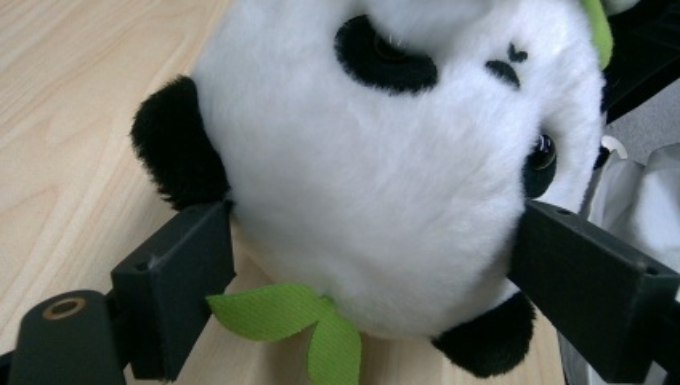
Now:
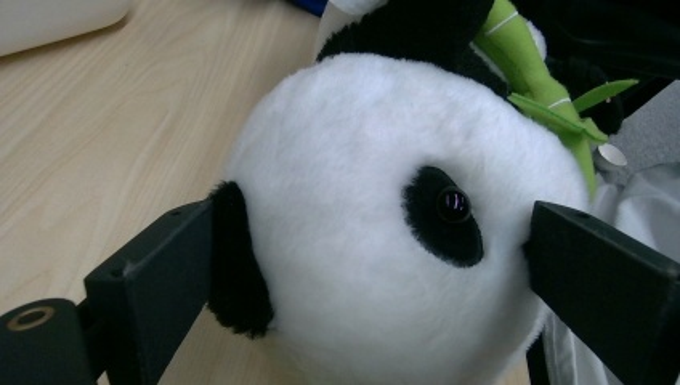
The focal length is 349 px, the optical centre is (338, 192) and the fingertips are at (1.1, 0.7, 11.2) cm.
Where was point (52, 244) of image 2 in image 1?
[59, 160]
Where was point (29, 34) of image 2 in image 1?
out of view
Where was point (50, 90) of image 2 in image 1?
[56, 3]
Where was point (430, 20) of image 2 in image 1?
out of view
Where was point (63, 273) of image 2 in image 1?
[71, 190]
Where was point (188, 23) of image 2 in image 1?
out of view
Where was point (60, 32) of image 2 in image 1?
out of view
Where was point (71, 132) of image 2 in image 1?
[79, 48]
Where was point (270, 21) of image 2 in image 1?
out of view
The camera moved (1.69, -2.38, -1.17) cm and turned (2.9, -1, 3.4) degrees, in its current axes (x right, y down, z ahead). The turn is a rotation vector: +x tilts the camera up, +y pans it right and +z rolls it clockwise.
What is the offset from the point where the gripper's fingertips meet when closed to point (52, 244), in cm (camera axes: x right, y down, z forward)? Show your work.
Same point in image 1: (59, 160)
Lens distortion: small
Corrected for the turn = (59, 160) rotated by (-2.9, 1, -3.4) degrees = (69, 194)
Parallax in y = 194 - 244 = -50 px
Pixels from centre = 194 - 192 = 2 px
Depth = (focal length × move down - pixels from centre × move ahead) / parallax = (349 × (-2.38) - 2 × (-1.17)) / (-50) = (-830.62 - (-2.34)) / (-50) = -828.28 / (-50) = 16.6 cm
Right of the camera ≈ -13.8 cm
Down from the camera ≈ 2.5 cm
From the fingertips = (right, down, depth) - fingertips = (-13.8, 2.5, 16.6) - (1.1, 0.7, 11.2) = (-14.9, 1.8, 5.4) cm
Is that point where the fingertips would close? no
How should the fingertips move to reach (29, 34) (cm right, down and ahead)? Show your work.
Same point in image 1: out of view, so can't triangulate
Depth by eye ≈ 21.1 cm
Right of the camera ≈ -18.9 cm
Down from the camera ≈ -9.6 cm
From the fingertips = (right, down, depth) - fingertips = (-18.9, -9.6, 21.1) - (1.1, 0.7, 11.2) = (-20.0, -10.3, 9.9) cm
Is that point where the fingertips would close? no
